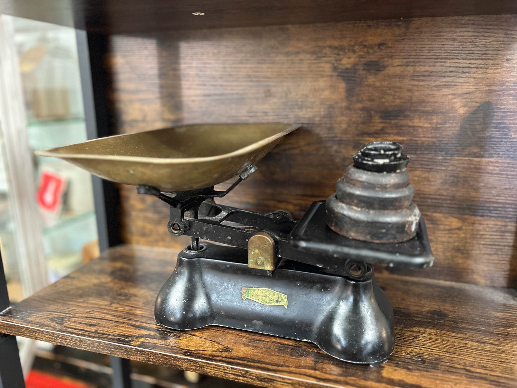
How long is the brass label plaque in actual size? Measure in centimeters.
4.6
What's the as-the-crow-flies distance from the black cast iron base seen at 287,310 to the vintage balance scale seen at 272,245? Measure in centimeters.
7.0
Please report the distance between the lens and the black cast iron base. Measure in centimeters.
53.8
